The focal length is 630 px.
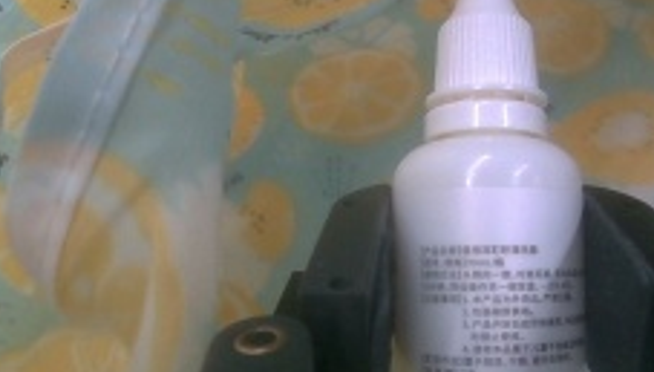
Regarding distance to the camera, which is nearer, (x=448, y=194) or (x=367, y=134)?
(x=448, y=194)

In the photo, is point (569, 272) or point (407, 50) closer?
point (569, 272)

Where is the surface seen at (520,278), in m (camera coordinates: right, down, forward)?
(0.024, 0.011, 0.073)

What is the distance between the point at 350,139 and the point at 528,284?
13.7 cm

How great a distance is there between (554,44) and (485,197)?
16.9cm

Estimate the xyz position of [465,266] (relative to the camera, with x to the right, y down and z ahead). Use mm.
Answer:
(17, 10, 75)

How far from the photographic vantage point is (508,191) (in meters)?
0.076

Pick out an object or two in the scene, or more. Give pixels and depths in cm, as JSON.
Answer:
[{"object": "small white dropper bottle", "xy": [485, 341], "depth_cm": 7.2}]

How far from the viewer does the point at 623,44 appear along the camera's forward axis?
0.216 m

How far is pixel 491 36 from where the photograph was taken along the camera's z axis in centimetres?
8.5

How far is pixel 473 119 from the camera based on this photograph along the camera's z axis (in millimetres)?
82

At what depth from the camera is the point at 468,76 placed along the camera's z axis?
0.274 feet

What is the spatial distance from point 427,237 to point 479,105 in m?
0.019

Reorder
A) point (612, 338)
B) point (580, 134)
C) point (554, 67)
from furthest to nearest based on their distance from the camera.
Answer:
point (554, 67)
point (580, 134)
point (612, 338)

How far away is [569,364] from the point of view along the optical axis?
0.073 m

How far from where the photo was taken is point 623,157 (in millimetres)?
187

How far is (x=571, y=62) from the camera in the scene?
8.48 inches
